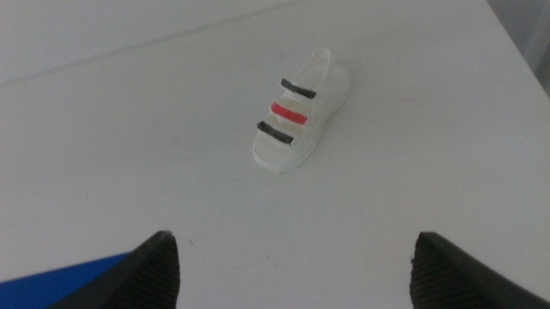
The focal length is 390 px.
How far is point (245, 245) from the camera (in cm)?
33.6
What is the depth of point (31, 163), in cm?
45.6
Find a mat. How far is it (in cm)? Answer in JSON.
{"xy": [69, 279], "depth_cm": 36.1}
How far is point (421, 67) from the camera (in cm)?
39.1
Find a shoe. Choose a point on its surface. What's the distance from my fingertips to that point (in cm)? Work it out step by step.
Where the fingertips would meet: at (293, 261), depth ≈ 11.9 cm
Shoe: at (301, 110), depth ≈ 34.8 cm
Ahead = object depth - fingertip depth = 34.8 - 11.9 = 22.9 cm
Right of the fingertips ≈ 2.1 cm
Down from the fingertips ≈ -7.4 cm
Total distance = √(ahead² + right² + down²) = √(22.9² + 2.1² + (-7.4)²) = 24.2 cm
